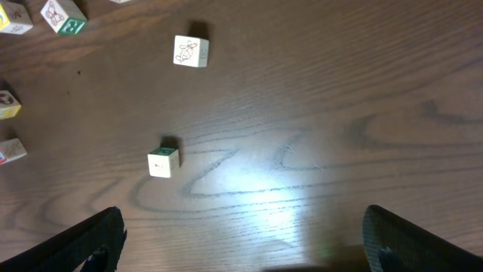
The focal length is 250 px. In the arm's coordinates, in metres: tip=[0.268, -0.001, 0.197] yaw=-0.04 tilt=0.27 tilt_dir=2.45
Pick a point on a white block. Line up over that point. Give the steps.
White block: at (163, 158)
Going straight down, the gripper lands at: (278, 119)
Gap right in the image ≈ -0.140 m
Gap up in the image ≈ -0.052 m
Image right, in the arm's axes = (cos(yaw), sin(yaw)) = (cos(-0.04), sin(-0.04)) = (0.999, -0.040)
Image up, in the arm's axes = (-sin(yaw), cos(yaw)) = (0.040, 0.999)
Move = gap right · image right + gap up · image up = -0.140 · (0.999, -0.040) + (-0.052) · (0.040, 0.999) = (-0.142, -0.046) m
Goal = tip + move = (0.268, -0.001) + (-0.142, -0.046) = (0.126, -0.047) m
Distance to move = √((-0.142)² + (-0.046)²) = 0.149 m
Lined up before the move (within 0.02 m)? 0.149 ≥ 0.02, so no
